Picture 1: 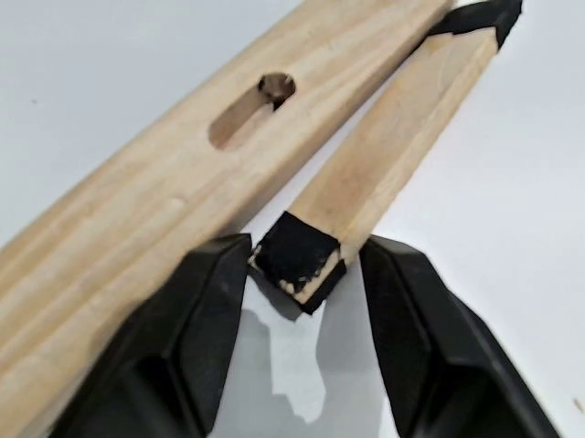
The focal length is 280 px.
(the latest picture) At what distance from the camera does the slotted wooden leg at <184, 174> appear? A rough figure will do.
0.09 m

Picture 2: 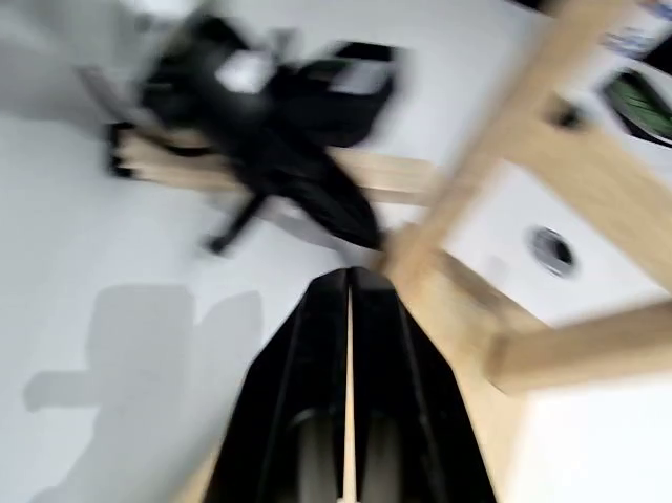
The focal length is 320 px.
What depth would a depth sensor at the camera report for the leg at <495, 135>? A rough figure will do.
0.13 m

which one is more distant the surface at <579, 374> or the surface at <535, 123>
the surface at <579, 374>

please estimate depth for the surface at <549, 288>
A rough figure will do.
0.29 m

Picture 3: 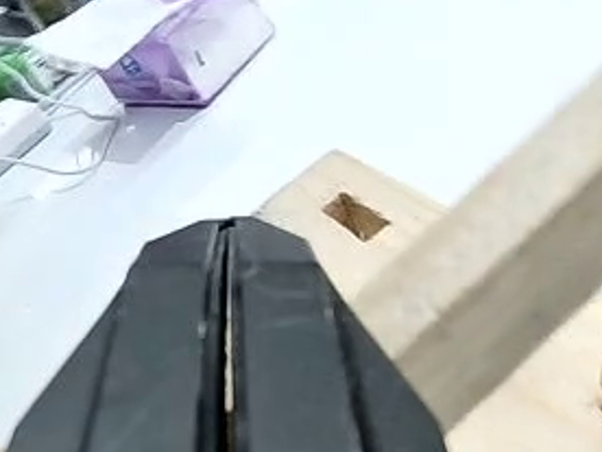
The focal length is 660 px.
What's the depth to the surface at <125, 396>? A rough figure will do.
0.06 m

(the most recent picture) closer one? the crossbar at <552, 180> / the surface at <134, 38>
the crossbar at <552, 180>

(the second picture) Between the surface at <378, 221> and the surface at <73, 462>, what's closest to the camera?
the surface at <73, 462>

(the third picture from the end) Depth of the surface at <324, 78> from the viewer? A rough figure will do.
0.11 m

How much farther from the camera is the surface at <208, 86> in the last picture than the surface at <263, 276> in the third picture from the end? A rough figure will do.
0.39 m

